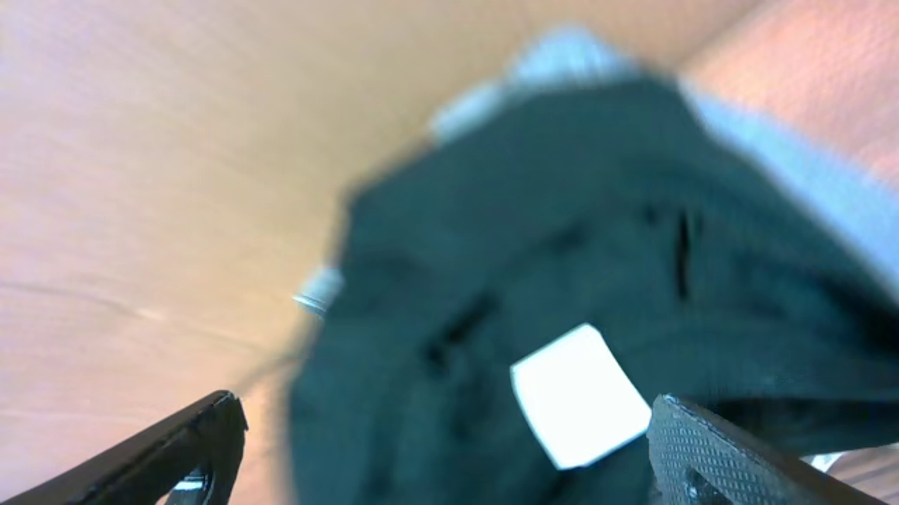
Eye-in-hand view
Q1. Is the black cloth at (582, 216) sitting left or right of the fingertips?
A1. right

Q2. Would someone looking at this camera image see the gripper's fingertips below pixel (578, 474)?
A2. no

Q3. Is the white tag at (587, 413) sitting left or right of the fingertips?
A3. right

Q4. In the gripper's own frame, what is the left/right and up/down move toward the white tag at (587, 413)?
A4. right 5.4 cm, down 5.8 cm

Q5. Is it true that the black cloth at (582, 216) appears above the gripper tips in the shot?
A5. yes

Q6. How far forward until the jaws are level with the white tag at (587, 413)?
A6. about 6.1 cm

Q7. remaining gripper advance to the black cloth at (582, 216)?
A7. about 12.1 cm

